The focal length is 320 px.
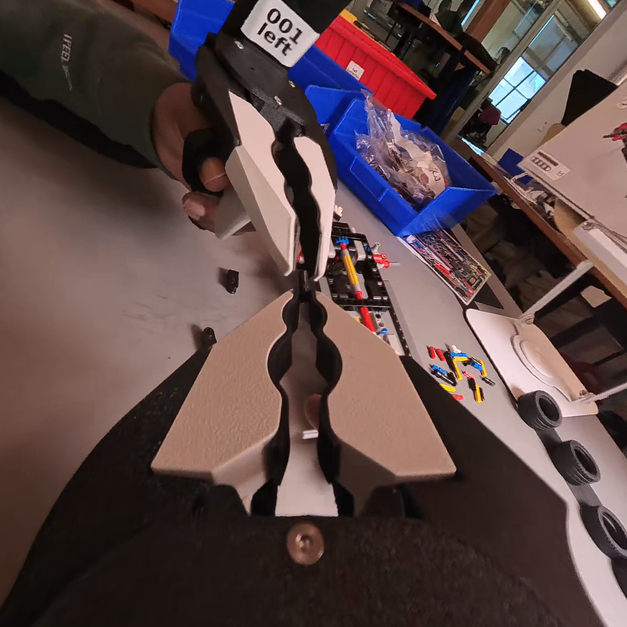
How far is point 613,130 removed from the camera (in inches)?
16.33

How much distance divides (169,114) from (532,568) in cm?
29.2

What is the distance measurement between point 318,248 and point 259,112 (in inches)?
3.80

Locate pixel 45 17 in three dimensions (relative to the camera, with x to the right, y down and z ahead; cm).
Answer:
(-19.6, -21.5, 23.1)

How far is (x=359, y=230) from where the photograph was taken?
0.465 m

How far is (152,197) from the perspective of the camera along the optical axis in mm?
291

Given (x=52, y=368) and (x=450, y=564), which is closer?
(x=450, y=564)

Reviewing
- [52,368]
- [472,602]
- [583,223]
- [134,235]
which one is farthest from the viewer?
[583,223]

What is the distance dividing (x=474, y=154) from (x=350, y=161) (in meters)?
1.917

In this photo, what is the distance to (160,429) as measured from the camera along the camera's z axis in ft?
0.231

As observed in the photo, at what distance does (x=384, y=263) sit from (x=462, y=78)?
3.827 metres

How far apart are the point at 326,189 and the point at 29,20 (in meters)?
0.258

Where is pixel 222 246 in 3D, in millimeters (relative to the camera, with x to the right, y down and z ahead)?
(-87, -63, 299)

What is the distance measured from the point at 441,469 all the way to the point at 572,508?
0.378 m

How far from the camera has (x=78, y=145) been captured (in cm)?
28.5

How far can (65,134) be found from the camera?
286mm

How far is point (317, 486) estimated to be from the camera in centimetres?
20.2

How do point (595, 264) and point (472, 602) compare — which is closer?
point (472, 602)

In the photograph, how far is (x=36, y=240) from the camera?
21.0 centimetres

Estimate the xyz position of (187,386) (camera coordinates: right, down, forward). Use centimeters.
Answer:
(-3.4, 1.9, 8.2)

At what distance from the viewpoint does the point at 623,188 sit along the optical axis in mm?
386

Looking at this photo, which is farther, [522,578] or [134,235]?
[134,235]

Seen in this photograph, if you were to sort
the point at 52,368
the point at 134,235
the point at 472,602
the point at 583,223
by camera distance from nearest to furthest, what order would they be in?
the point at 472,602 → the point at 52,368 → the point at 134,235 → the point at 583,223
